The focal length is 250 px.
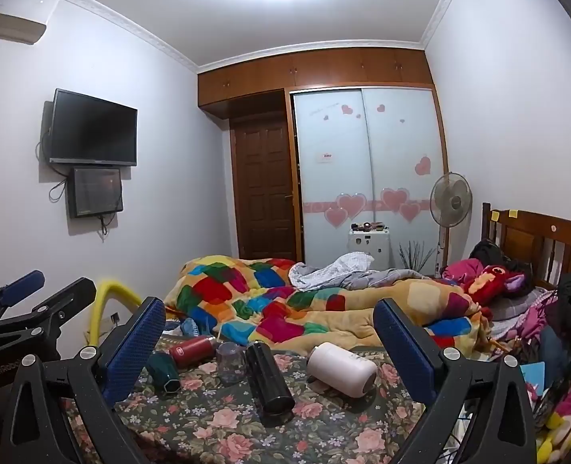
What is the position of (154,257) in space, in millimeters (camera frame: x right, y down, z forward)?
(-1021, 203, 1743)

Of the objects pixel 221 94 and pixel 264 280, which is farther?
pixel 221 94

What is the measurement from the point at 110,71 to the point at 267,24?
53.57 inches

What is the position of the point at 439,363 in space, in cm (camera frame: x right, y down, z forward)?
(5.6, 4.6, 6.6)

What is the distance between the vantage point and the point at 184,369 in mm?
514

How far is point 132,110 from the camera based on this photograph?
1348 millimetres

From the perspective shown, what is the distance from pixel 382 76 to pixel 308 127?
943 mm

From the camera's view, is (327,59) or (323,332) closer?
(323,332)

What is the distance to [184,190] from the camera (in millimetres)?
2200

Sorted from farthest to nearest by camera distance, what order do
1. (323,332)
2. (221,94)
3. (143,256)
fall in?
(221,94)
(143,256)
(323,332)

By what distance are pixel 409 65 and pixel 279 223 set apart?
238.7 cm

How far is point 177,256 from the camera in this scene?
2.051 m

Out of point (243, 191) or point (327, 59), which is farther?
point (243, 191)

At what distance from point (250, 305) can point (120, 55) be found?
1949mm

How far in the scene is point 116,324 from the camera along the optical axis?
1284 millimetres

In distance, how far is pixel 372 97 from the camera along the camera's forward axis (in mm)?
2024

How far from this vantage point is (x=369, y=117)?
2.073 metres

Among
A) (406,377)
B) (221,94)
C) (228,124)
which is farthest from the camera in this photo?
(228,124)

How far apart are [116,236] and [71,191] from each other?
0.472 meters

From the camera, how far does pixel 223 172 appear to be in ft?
9.928

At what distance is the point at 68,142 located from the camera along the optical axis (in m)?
0.876

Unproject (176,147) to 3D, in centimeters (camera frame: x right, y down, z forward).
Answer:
(-99.5, -79.1, 204.5)

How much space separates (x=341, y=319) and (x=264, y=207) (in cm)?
233.4
